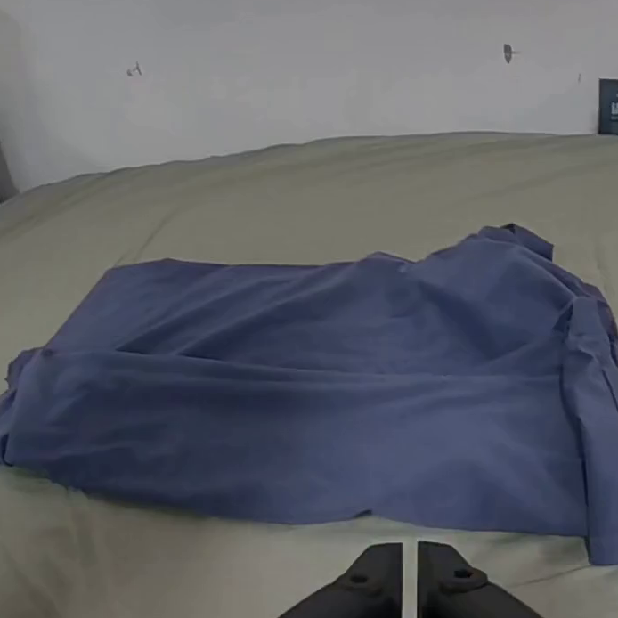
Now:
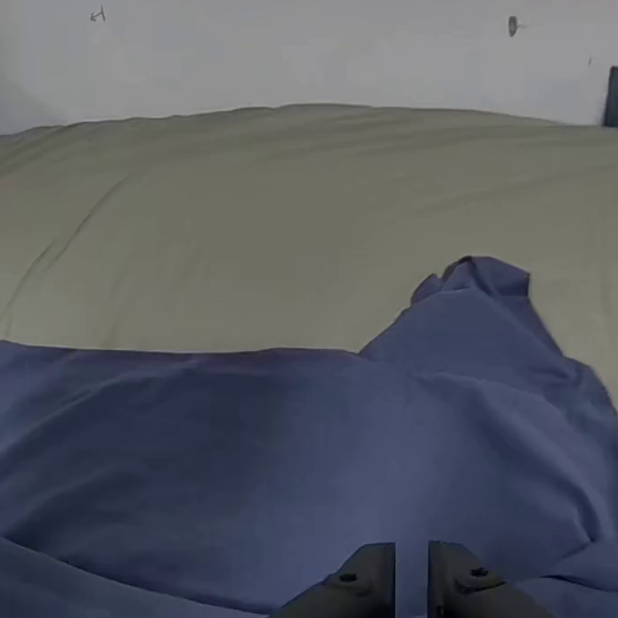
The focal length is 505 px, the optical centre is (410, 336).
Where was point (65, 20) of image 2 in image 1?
[102, 75]
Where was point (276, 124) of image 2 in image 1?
[306, 155]
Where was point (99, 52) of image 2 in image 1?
[135, 103]
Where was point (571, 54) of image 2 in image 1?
[560, 72]
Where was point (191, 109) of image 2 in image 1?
[225, 150]
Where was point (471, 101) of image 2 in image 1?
[477, 124]
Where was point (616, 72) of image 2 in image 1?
[604, 84]
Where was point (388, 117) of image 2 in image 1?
[404, 142]
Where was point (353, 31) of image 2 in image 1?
[366, 70]
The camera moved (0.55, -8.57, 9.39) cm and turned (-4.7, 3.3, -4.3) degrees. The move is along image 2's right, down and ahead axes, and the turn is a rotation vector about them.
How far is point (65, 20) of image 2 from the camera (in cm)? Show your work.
In image 1: (102, 75)
Lens distortion: too large to triangulate
Depth: about 90.9 cm
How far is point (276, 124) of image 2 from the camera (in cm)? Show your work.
In image 1: (306, 155)
Lens distortion: too large to triangulate
Depth: about 87.3 cm
